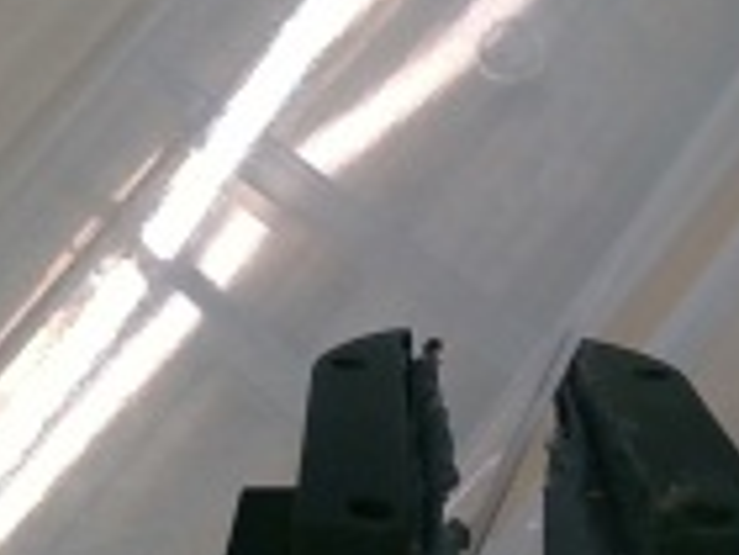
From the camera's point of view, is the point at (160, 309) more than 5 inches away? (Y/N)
Y.
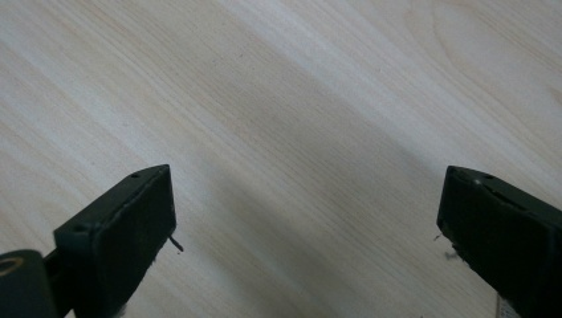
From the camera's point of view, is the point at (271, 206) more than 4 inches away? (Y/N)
Y.
